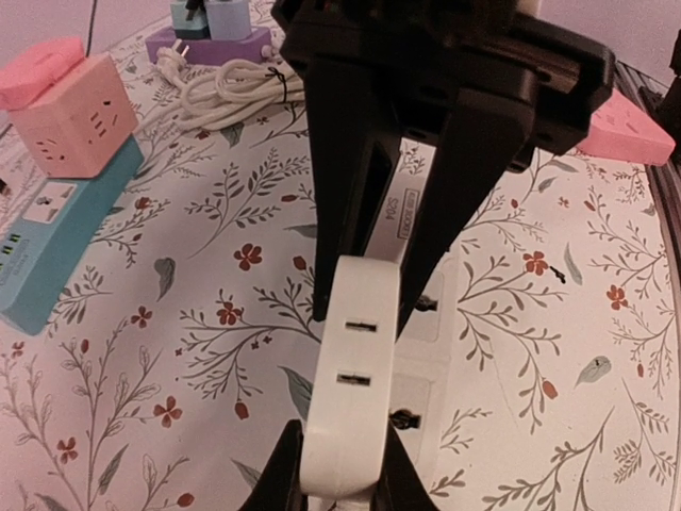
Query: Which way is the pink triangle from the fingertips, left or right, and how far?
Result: That's 25.5cm to the right.
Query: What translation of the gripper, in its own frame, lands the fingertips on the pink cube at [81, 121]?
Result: Shift 15.0cm to the left, 8.5cm up and 12.1cm forward.
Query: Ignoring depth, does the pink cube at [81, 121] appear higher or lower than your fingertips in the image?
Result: The pink cube at [81, 121] is higher in the image.
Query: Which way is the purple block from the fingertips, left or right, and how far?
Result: That's 14.0cm to the left.
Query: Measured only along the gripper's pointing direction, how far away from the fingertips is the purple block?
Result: 32.6cm.
